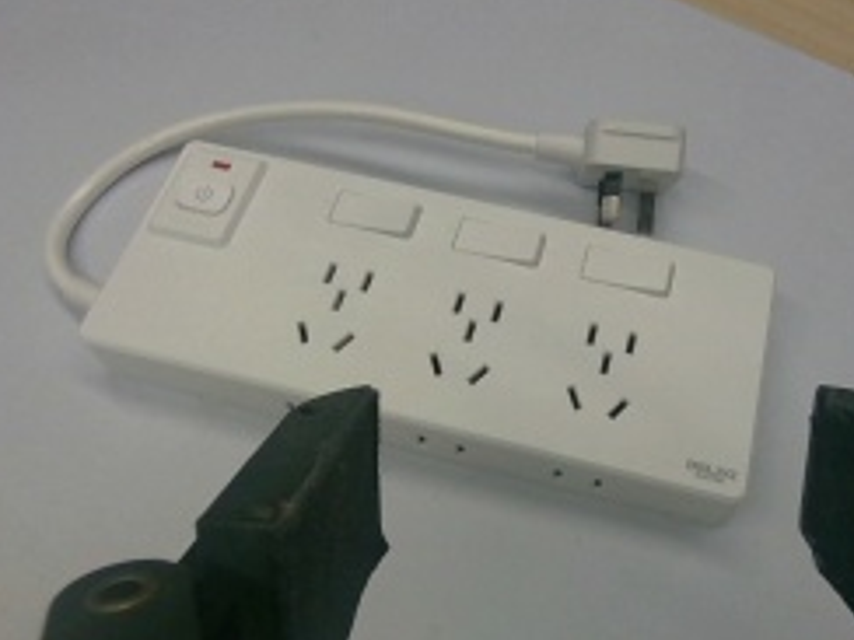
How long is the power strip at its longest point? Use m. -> 0.211 meters
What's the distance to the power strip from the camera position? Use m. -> 0.241 meters
